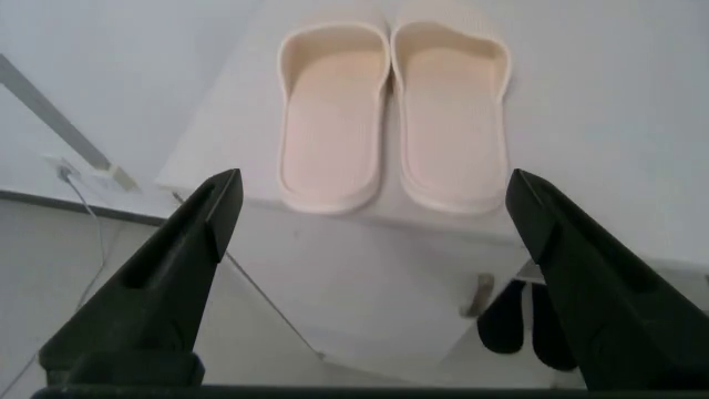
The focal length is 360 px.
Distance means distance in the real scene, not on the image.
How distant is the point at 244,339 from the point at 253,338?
2.2 centimetres

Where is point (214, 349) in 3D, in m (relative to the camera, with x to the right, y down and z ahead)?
(-0.337, 0.368, 0.871)

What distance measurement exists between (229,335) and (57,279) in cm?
55.6

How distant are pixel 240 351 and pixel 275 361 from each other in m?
0.091

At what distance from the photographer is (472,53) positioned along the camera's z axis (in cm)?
32.6

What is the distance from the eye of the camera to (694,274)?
0.774ft

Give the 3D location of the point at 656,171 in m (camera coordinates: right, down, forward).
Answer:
(0.224, -0.020, 0.264)

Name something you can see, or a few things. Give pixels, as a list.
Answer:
- cream slippers (452, 139)

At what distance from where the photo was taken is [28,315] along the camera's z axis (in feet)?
3.165

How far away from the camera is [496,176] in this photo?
0.268m

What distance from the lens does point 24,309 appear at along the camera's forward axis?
0.973m

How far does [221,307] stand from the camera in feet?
3.023

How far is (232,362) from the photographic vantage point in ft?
2.789

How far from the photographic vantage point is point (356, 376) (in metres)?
0.800
